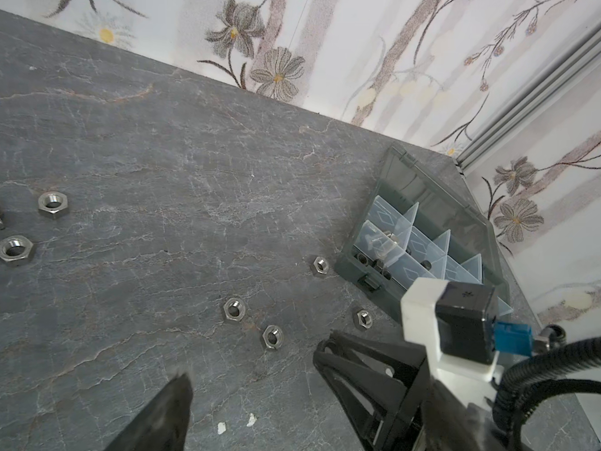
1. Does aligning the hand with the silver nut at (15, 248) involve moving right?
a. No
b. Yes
a
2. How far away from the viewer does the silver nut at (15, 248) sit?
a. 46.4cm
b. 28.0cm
b
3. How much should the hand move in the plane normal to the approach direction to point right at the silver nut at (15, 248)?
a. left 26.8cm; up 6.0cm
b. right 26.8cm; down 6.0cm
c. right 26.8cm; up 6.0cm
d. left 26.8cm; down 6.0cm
d
